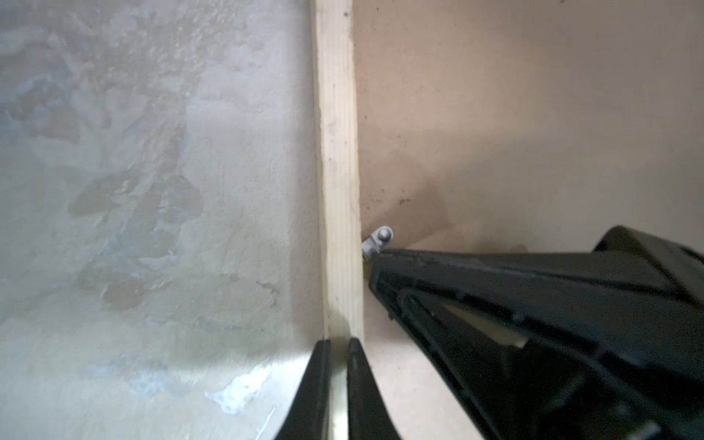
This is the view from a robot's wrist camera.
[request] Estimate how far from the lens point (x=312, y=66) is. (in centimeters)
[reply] 10.1 cm from the camera.
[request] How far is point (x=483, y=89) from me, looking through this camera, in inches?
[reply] Around 4.4 in.
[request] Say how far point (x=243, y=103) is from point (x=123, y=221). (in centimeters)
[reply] approx 6.2 cm
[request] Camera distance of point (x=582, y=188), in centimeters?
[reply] It's roughly 12.4 cm from the lens.
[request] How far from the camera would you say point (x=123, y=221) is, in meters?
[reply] Estimated at 0.094 m.
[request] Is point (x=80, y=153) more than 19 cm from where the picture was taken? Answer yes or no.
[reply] No
